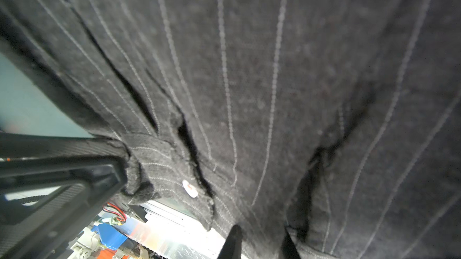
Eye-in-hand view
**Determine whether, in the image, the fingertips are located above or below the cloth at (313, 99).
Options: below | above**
below

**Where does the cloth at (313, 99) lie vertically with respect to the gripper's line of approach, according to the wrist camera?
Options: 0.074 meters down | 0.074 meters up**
0.074 meters up

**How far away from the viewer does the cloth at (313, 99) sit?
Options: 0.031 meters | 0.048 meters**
0.048 meters

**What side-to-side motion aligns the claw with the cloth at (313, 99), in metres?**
0.017 meters to the right.

